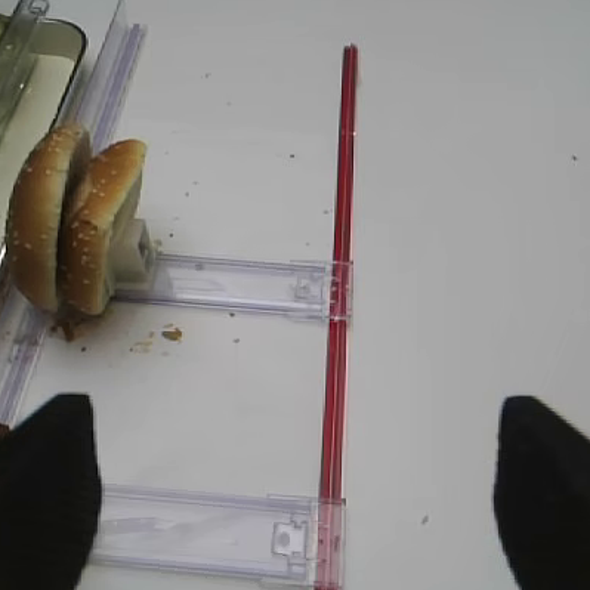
How far must the arm move sideways so the gripper is aligned with the sesame bun halves located at 73,224?
A: 10.3 cm right
B: 10.3 cm left
B

How far is the sesame bun halves located at 73,224 in front of your fingers, counting only the direction they point?
A: 15.3 cm
B: 31.3 cm
C: 21.9 cm
C

